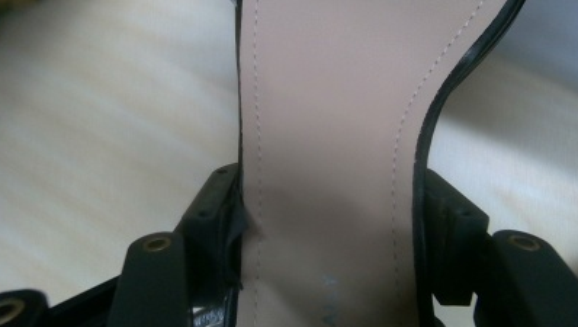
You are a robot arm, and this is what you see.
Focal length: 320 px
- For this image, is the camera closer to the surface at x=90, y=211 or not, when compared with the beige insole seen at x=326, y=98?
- no
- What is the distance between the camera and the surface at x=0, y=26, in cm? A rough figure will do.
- 19 cm
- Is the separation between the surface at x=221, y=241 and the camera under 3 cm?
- no
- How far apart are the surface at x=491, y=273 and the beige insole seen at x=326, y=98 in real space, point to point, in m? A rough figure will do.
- 0.05 m
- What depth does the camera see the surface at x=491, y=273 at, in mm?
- 65 mm
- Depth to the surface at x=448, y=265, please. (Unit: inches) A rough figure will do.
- 3 in
